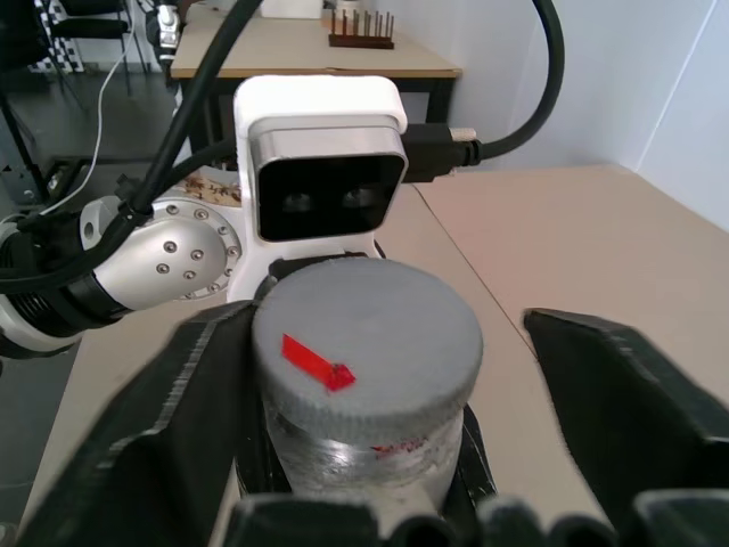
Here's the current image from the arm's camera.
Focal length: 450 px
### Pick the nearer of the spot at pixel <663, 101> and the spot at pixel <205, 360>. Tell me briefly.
Looks like the spot at pixel <205, 360>.

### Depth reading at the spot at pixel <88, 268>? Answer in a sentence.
Its depth is about 16 cm.

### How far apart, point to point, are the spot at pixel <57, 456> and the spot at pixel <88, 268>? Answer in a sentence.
They're about 23 cm apart.

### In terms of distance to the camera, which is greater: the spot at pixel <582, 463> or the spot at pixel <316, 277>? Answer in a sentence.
My answer is the spot at pixel <316, 277>.

